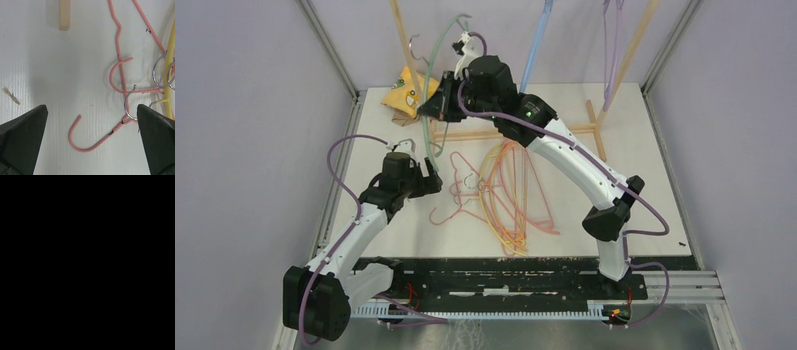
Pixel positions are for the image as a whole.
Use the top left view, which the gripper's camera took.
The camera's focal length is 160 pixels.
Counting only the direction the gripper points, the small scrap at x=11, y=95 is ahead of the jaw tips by 5 centimetres.
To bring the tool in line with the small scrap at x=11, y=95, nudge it left.
